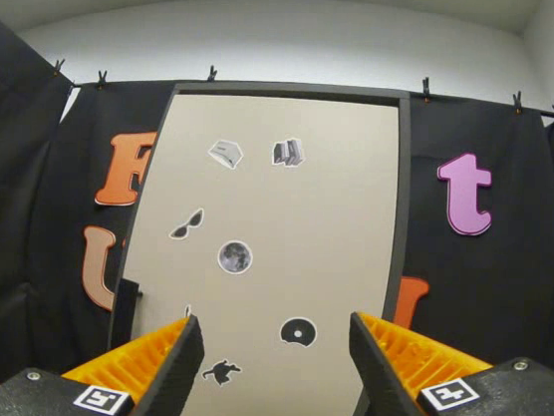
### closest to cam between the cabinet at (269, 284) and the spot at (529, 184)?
The cabinet at (269, 284).

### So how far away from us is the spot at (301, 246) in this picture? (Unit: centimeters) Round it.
Roughly 44 cm from the viewpoint.

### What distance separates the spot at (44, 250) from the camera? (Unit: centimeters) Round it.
Roughly 92 cm.

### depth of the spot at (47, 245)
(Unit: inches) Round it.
Close to 37 in.

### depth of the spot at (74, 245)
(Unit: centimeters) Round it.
Roughly 96 cm.

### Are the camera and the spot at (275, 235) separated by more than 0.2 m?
yes

